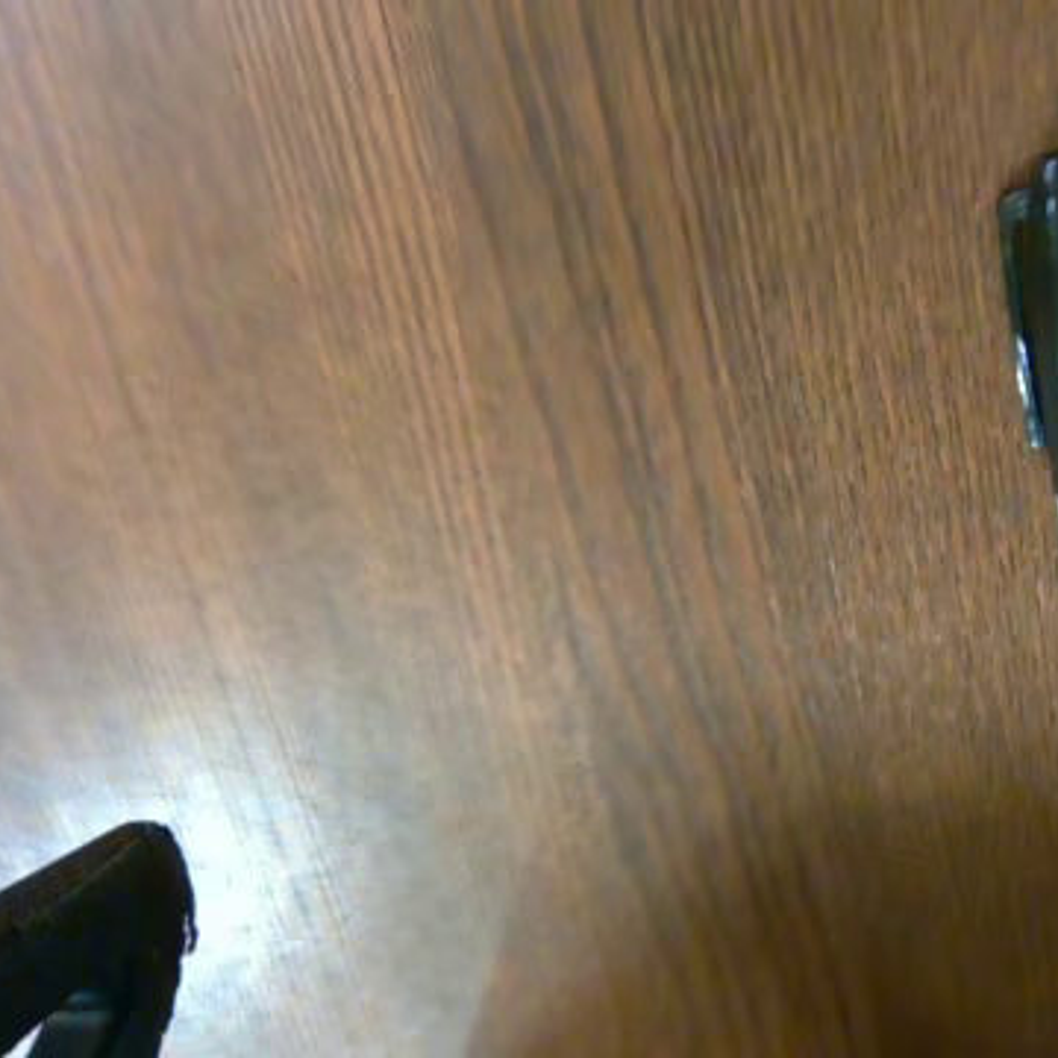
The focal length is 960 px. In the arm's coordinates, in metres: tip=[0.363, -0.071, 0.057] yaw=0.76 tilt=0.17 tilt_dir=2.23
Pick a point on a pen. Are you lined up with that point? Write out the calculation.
Pen: at (1053, 236)
Spot straight below the gripper: (637, 612)
Error right in the picture ≈ 0.060 m
Error up in the picture ≈ 0.062 m
Picture right, in the arm's axes = (cos(yaw), sin(yaw)) = (cos(0.76), sin(0.76)) = (0.725, 0.689)
Picture up, in the arm's axes = (-sin(yaw), cos(yaw)) = (-0.689, 0.725)
Move = error right × picture right + error up × picture up = 0.060 × (0.725, 0.689) + 0.062 × (-0.689, 0.725) = (0.001, 0.086) m
New position = tip + move = (0.363, -0.071) + (0.001, 0.086) = (0.364, 0.015) m
Distance to move = √(0.001² + 0.086²) = 0.086 m
Lined up (within 0.02 m)? 0.086 ≥ 0.02, so no
